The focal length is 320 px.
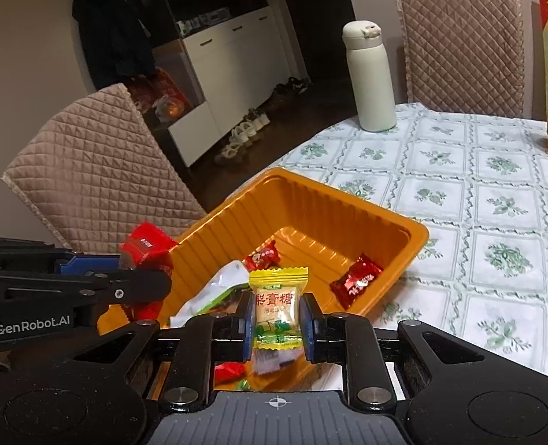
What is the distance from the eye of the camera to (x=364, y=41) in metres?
0.431

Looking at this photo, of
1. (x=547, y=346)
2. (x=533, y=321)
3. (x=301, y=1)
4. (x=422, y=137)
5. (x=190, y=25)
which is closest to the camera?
(x=547, y=346)

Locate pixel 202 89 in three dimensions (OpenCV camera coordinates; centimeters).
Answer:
(-49.4, -92.4, 212.0)

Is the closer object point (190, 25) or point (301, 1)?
point (190, 25)

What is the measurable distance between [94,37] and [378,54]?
1934 mm

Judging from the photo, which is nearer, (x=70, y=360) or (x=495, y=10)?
(x=70, y=360)

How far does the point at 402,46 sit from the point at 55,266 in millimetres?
1382

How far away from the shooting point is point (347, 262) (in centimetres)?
33.9

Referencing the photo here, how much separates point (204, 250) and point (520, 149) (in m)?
0.465

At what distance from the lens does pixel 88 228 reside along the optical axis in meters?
0.770

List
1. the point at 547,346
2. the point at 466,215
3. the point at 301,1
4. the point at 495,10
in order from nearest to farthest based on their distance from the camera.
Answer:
the point at 547,346 → the point at 466,215 → the point at 495,10 → the point at 301,1

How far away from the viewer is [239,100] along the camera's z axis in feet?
8.044

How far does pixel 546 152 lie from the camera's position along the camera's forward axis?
1.184ft

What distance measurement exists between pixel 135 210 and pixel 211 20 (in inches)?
80.67

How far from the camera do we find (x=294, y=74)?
2.996 m

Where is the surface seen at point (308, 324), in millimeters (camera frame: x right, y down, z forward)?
(11, 35, 108)

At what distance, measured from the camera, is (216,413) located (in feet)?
0.174

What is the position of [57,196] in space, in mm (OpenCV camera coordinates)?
(-535, -63, 689)

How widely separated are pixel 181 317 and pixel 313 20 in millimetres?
3054

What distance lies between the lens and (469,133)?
1.475 ft

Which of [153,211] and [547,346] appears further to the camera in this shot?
[153,211]

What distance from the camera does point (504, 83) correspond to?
81.6cm

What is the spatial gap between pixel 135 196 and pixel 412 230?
2.653 ft
